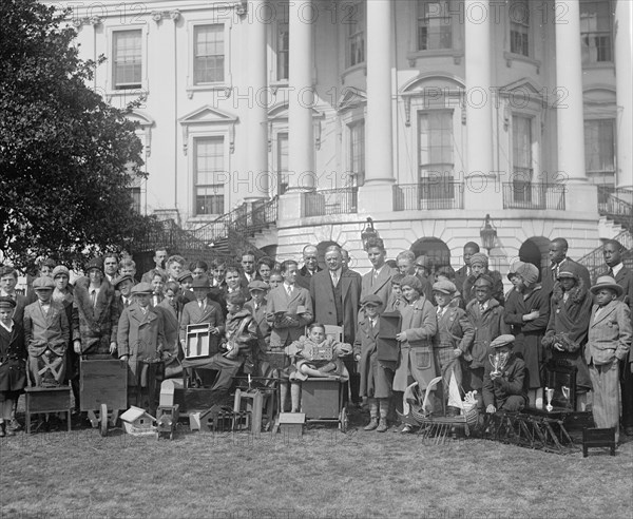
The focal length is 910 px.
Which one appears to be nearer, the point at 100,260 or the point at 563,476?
the point at 563,476

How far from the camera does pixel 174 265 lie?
13.8 meters

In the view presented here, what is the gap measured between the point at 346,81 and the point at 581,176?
918cm

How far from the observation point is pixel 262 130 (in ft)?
107

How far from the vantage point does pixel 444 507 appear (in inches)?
312

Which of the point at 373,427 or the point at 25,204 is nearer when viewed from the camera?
the point at 373,427

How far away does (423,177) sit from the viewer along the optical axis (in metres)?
30.8

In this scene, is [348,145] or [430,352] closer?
[430,352]

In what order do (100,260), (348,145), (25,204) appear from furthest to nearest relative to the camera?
(348,145) → (25,204) → (100,260)

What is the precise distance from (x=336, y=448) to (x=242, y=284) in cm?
373

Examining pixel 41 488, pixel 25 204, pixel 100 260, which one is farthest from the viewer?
pixel 25 204

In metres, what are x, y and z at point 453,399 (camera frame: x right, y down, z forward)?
(1.68, 1.72, 11.15)

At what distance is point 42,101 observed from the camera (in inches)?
803

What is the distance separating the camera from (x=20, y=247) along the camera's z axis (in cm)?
2125

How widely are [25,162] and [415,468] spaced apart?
14327 millimetres

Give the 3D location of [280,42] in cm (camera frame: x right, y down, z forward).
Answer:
(-140, -831, 3478)

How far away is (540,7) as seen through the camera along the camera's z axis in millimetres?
31750

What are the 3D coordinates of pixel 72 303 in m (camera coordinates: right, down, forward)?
(-3.23, 0.58, 12.01)

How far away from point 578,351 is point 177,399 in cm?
498

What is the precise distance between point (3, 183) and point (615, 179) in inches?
850

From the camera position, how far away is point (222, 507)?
7.89 metres

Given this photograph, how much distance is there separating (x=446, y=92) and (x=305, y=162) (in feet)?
18.3

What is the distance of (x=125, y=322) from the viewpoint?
11.6m
